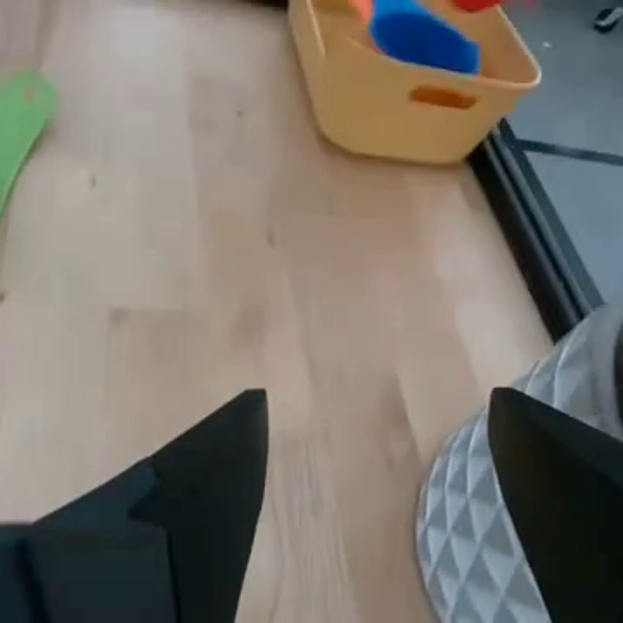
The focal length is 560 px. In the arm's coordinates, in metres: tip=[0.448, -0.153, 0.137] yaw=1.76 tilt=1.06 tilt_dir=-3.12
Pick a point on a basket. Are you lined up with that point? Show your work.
Basket: pixel (402, 111)
Where the gripper would land if it went straight down: (244, 581)
Offset right in the image ≈ 0.063 m
Offset up in the image ≈ 0.262 m
Image right, in the arm's axes = (cos(yaw), sin(yaw)) = (cos(1.76), sin(1.76)) = (-0.188, 0.982)
Image up, in the arm's axes = (-sin(yaw), cos(yaw)) = (-0.982, -0.188)
Move = offset right · image right + offset up · image up = 0.063 · (-0.188, 0.982) + 0.262 · (-0.982, -0.188) = (-0.269, 0.013) m
Target = tip + move = (0.448, -0.153) + (-0.269, 0.013) = (0.179, -0.140) m
Length of the move = √((-0.269)² + 0.013²) = 0.269 m
Lined up (within 0.02 m)? 0.269 ≥ 0.02, so no
